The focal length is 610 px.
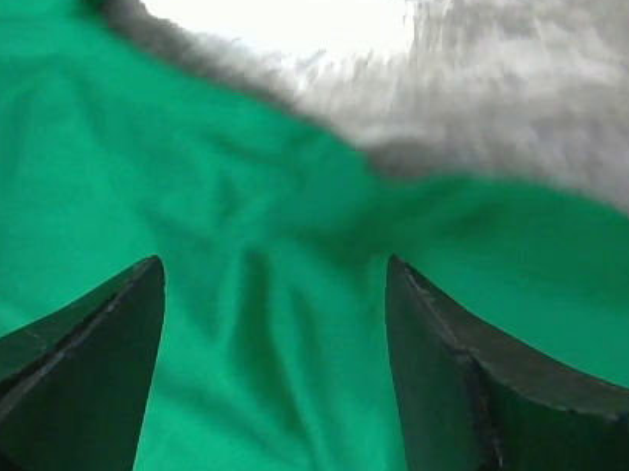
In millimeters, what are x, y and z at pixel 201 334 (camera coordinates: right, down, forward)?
(-37, 32, 202)

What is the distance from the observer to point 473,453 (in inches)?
3.01

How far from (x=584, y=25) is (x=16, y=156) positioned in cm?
17.6

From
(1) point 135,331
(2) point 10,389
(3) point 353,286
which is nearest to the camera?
(2) point 10,389

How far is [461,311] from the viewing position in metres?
0.11

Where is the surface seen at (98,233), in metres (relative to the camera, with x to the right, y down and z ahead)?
(-0.072, -0.001, 0.201)

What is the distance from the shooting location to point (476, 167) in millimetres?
155

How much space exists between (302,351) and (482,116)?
8.9cm

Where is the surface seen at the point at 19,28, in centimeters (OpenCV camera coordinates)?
(-9.1, -6.4, 18.0)

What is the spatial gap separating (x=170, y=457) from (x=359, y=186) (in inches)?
5.15

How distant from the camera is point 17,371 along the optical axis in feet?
0.26

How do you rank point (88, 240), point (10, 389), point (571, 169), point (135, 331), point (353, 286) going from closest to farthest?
point (10, 389), point (135, 331), point (571, 169), point (353, 286), point (88, 240)

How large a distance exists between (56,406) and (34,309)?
155mm

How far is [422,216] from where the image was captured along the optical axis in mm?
161

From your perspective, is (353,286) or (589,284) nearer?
(589,284)

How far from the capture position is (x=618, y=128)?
0.465ft

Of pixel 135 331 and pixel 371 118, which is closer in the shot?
pixel 135 331

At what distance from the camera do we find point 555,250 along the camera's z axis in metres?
0.15

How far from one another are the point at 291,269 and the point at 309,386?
0.04 m

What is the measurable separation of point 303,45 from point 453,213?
5.9 centimetres

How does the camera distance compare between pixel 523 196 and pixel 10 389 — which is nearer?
pixel 10 389

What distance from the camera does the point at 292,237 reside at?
0.582 ft

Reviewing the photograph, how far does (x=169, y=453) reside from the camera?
0.23 metres
